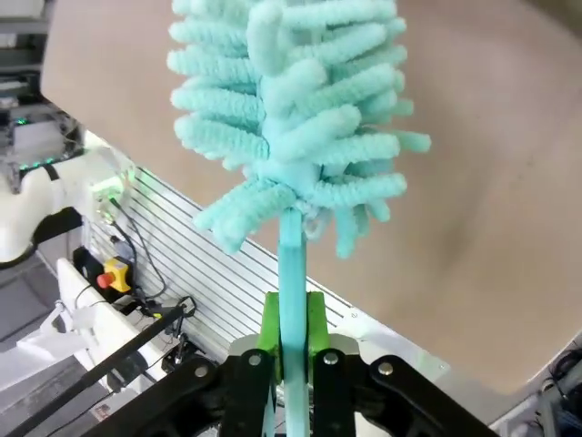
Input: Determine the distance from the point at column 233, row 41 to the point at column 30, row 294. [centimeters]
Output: Around 424.3 centimeters.
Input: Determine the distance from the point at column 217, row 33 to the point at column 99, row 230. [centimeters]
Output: Around 96.1 centimeters.
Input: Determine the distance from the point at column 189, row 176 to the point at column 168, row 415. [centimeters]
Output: Around 44.8 centimeters.
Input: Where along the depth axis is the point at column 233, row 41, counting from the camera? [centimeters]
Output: 10.6 centimeters from the camera.
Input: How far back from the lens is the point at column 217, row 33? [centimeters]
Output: Its depth is about 10.4 centimeters.
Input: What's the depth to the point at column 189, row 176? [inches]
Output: 19.4 inches from the camera.
